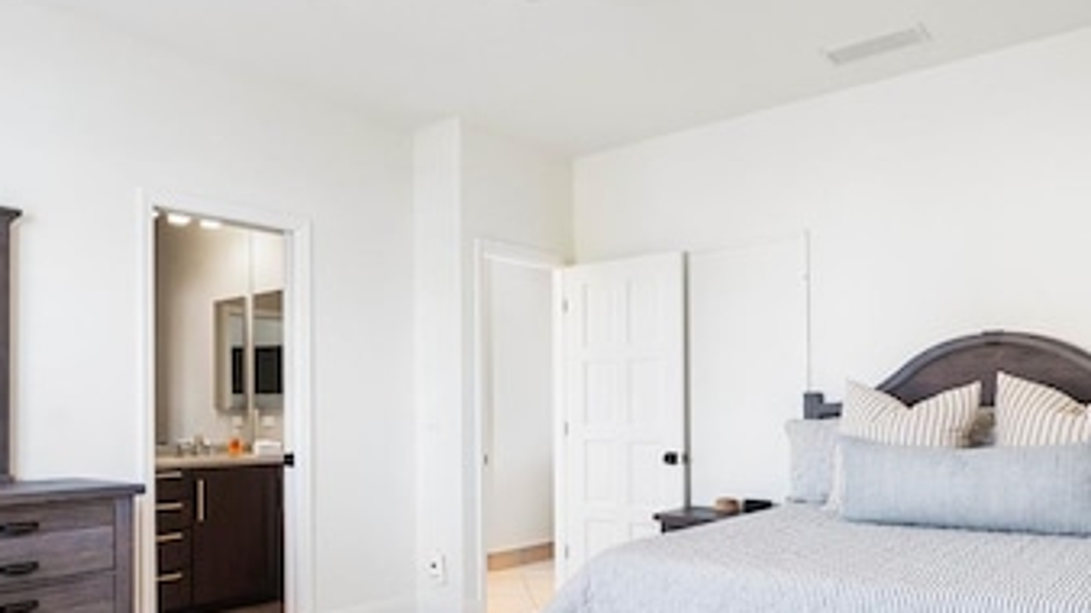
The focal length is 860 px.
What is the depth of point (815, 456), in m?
3.779
